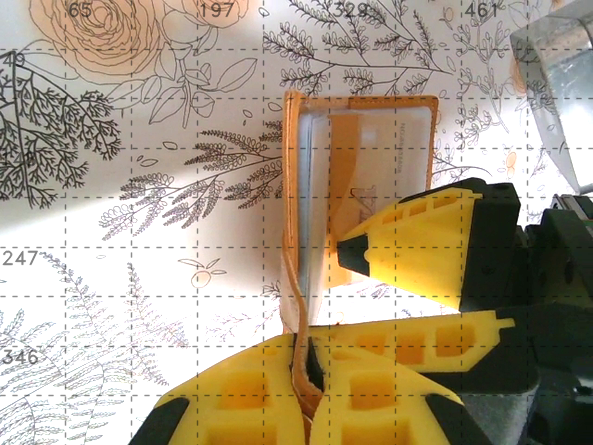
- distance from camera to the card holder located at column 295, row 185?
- around 13.8 centimetres
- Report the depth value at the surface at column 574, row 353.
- around 7.7 centimetres
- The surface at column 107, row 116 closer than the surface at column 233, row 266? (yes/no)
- yes
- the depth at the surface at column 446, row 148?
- around 22.4 centimetres
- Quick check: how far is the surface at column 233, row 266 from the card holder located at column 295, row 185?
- around 5.2 centimetres
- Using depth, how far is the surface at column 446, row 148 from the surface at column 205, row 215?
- around 15.5 centimetres
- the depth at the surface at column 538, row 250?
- around 13.2 centimetres
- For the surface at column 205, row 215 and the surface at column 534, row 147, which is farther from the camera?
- the surface at column 534, row 147
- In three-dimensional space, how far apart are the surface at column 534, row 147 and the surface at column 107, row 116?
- around 29.3 centimetres
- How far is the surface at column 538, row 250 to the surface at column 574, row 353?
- around 6.5 centimetres
